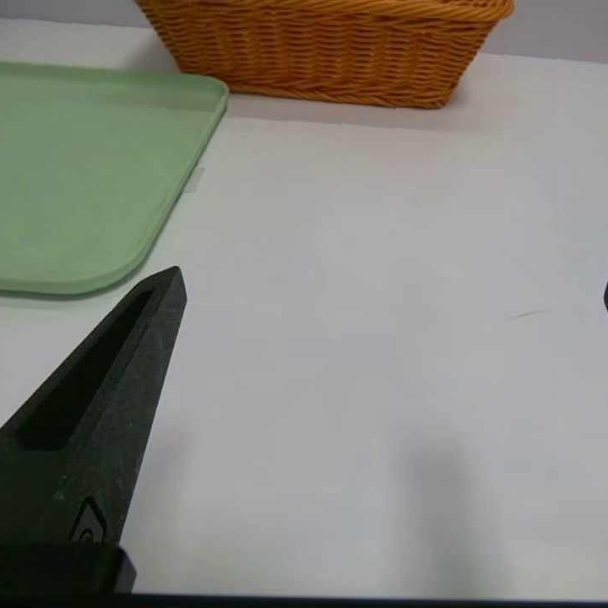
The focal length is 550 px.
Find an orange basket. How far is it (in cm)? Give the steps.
Location: (351, 51)
Edge pixels: (171, 54), (475, 54)
Apparent size = 475 - 171 = 304 px
Actual size ~ 23.4 cm
Depth = focal length * actual size / apparent size = 550 * 23.4 / 304 = 42.3 cm
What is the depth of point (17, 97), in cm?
41.4
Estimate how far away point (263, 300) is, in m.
0.264
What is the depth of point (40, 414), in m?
0.077
